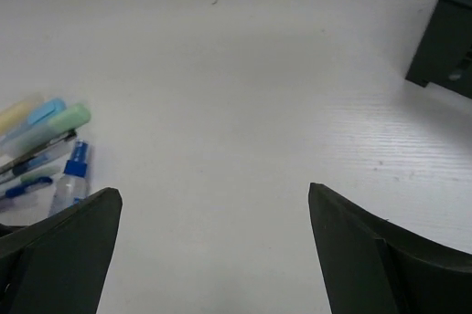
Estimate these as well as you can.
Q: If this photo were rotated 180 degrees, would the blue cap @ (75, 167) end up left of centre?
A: no
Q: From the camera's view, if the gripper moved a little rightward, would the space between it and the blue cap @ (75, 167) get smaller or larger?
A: larger
